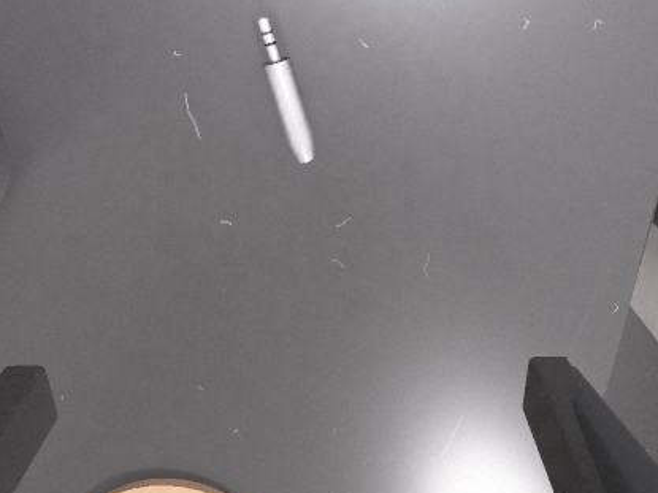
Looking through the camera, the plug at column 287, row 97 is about 19.5 centimeters away.
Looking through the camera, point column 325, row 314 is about 24.5 centimeters away.
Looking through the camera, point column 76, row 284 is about 24.0 centimeters away.
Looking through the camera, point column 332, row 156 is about 21.4 centimeters away.
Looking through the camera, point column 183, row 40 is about 19.7 centimeters away.
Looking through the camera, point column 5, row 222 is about 22.9 centimeters away.
